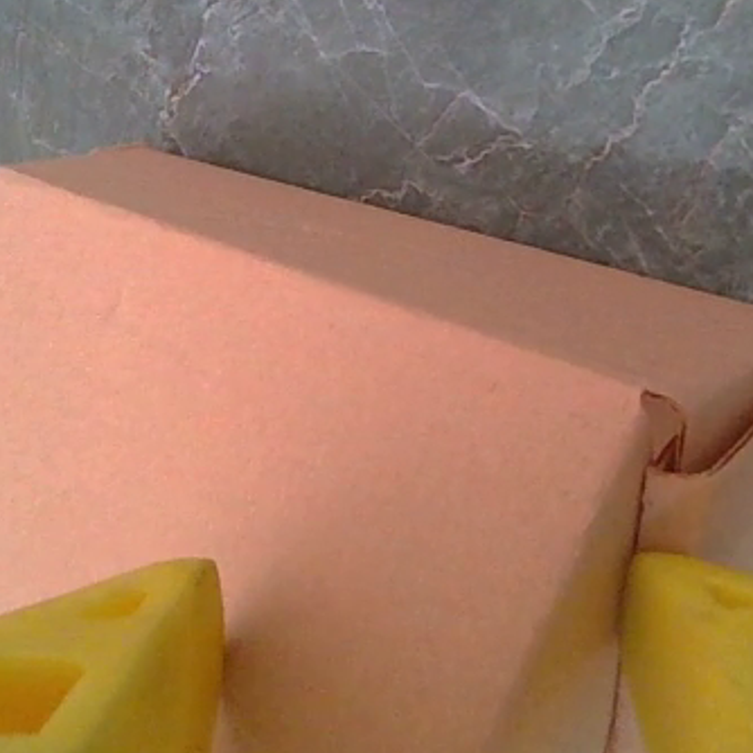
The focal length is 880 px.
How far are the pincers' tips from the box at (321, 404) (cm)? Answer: Approx. 2.4 centimeters.
